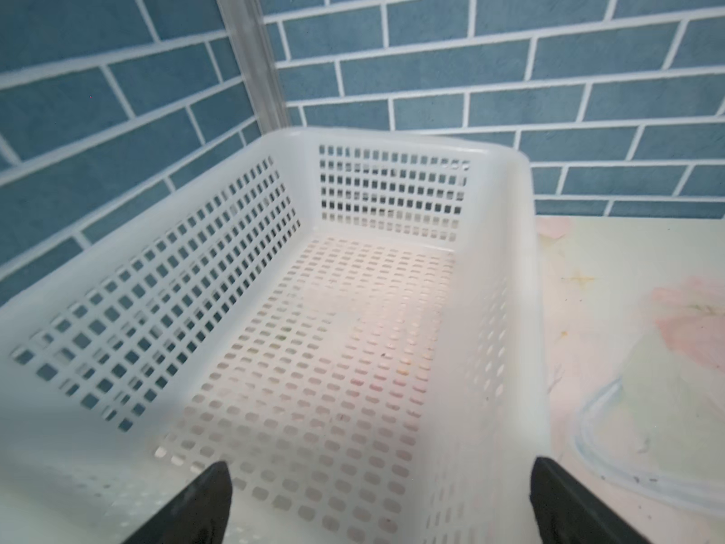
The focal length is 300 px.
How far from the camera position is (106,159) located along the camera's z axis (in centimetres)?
28.2

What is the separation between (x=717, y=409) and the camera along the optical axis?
190 mm

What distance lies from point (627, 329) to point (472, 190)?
6.97 inches

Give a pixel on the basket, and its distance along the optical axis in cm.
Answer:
(526,282), 15.0 cm

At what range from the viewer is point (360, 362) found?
0.841 feet

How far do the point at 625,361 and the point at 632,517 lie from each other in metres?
0.109

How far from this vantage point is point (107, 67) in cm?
28.3

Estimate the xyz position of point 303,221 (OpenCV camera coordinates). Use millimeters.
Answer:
(-70, -54, 379)

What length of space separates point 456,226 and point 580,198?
0.603 feet

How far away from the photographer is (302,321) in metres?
0.294

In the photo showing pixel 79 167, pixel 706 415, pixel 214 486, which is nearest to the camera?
pixel 214 486

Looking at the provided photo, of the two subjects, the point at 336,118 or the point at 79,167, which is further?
the point at 336,118

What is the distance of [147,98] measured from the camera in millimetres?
313

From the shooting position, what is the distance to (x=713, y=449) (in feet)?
0.570

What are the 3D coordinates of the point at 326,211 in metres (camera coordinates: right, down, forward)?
(-0.043, -0.066, 0.379)

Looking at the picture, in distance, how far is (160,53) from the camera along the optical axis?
0.324 m

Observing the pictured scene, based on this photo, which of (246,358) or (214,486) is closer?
(214,486)

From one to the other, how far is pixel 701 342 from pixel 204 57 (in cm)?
54.1
